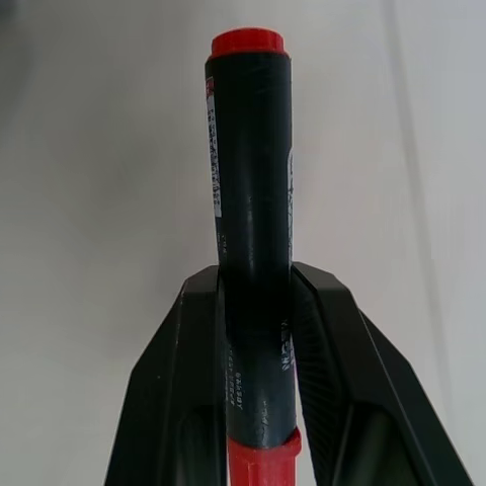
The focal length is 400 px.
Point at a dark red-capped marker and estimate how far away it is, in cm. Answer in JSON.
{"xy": [249, 63], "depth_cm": 7.6}
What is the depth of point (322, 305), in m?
0.07
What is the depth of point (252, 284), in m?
0.09
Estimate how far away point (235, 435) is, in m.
0.10
